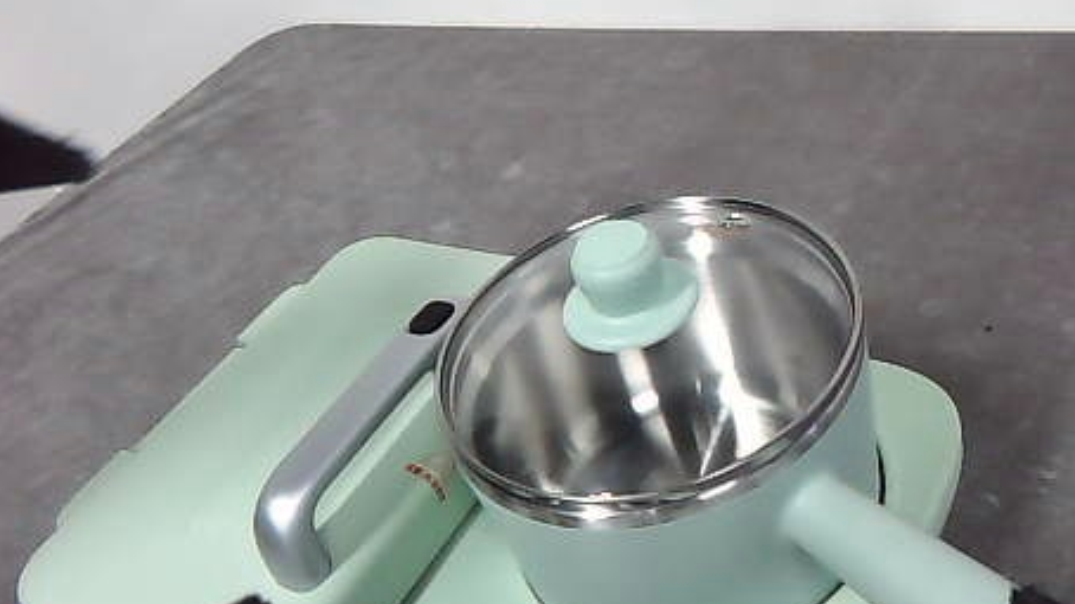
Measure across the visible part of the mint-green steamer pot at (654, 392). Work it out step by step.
Real size ≈ 14.0 cm
Opposite edges: (531, 585), (872, 415)
Size in the image = √((872 - 531)² + (585 - 415)²) = 381 px
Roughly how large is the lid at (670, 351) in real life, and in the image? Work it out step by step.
Real size ≈ 15.4 cm
Opposite edges: (456, 442), (853, 275)
Size in the image = √((853 - 456)² + (442 - 275)²) = 431 px
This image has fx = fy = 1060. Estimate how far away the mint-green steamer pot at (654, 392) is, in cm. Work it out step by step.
Depth = focal length × real size / size in the image = 1060 × 14.0 / 381 = 39.0 cm
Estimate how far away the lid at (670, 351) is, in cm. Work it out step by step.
Depth = focal length × real size / size in the image = 1060 × 15.4 / 431 = 37.9 cm
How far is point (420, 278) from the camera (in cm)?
54.1
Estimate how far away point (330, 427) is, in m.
0.42
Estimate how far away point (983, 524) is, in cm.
46.0
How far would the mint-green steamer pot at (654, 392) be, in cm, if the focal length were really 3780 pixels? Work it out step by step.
Depth = focal length × real size / size in the image = 3780 × 14.0 / 381 = 138.9 cm
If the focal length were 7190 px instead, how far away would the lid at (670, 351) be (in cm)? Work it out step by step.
Depth = focal length × real size / size in the image = 7190 × 15.4 / 431 = 256.9 cm
